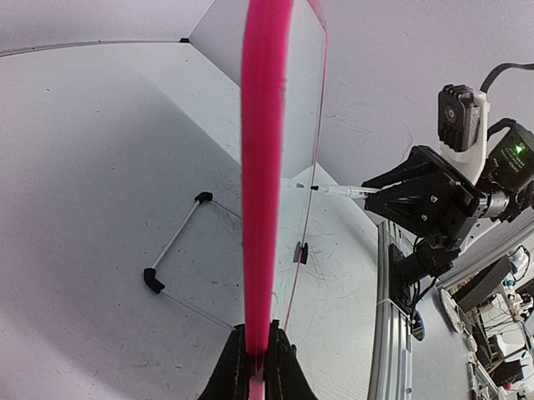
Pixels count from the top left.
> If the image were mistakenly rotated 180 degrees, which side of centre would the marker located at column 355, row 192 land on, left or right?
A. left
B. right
A
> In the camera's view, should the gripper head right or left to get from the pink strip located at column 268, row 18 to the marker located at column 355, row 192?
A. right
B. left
A
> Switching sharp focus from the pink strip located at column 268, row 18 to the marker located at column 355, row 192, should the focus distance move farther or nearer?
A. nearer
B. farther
B
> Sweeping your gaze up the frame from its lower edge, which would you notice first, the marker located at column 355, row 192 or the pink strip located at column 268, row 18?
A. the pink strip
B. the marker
B
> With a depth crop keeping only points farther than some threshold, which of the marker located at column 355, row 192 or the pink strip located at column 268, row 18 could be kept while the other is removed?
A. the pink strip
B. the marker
B
